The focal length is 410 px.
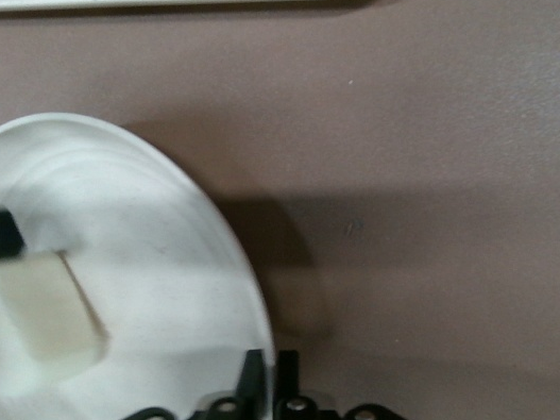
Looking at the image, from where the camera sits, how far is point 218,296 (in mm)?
173

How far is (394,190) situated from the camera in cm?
14.5

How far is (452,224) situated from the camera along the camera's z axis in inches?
5.45

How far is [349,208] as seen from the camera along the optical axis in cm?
15.2

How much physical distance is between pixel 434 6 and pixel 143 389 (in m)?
0.203

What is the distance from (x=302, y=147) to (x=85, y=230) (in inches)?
4.43

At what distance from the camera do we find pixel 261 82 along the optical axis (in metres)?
0.162

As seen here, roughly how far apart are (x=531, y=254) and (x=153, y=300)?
0.505ft

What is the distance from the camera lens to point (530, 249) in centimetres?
13.0

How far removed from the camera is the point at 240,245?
6.76 inches

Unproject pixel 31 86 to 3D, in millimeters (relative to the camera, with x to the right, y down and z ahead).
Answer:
(-124, -61, 211)

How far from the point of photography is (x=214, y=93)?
6.71 inches

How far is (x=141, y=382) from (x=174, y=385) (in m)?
0.020

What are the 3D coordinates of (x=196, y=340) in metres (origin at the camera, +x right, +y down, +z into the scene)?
(-0.037, 0.058, 0.181)

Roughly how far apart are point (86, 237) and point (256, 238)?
8.7cm

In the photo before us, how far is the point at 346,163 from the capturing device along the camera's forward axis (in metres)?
0.151

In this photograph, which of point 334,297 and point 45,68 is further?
point 45,68

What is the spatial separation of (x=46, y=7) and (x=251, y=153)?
0.400 feet

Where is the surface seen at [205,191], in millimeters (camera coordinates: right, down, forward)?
(-31, -8, 177)

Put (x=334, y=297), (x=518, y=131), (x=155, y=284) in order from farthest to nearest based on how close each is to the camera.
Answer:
(x=155, y=284)
(x=334, y=297)
(x=518, y=131)

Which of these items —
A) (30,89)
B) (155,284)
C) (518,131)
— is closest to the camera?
(518,131)

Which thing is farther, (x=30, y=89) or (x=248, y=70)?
(x=30, y=89)

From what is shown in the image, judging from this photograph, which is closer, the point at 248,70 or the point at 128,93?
the point at 248,70
